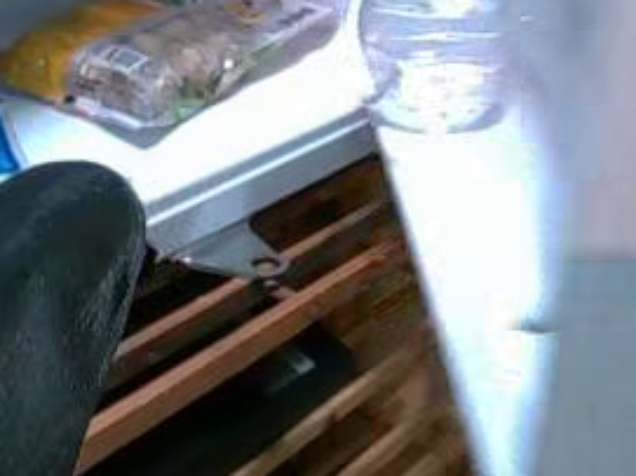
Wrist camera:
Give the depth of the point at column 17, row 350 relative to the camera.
Around 7.1 cm.
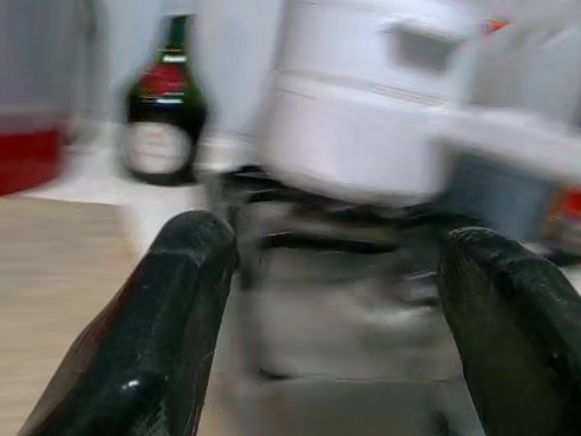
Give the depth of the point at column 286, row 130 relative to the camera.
Around 42.7 cm.
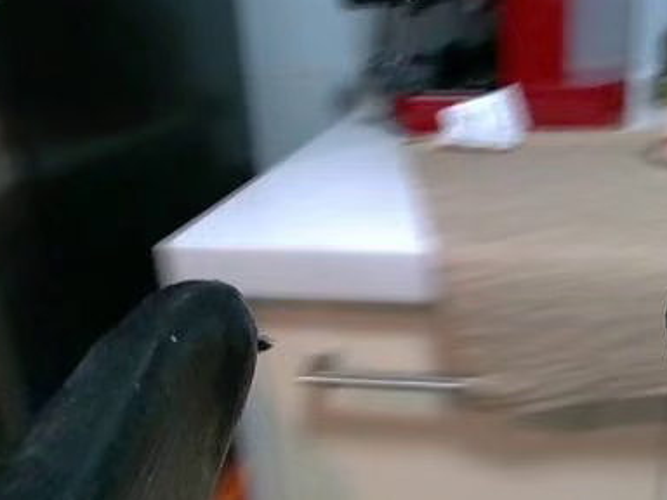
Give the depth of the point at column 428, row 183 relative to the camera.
Around 59.5 cm.
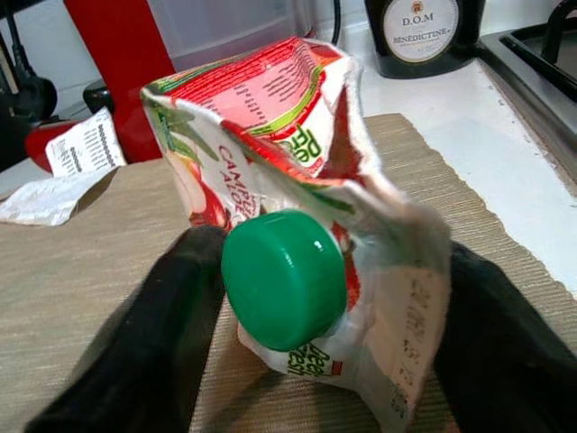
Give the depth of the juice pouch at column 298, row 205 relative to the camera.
Around 8.3 cm.
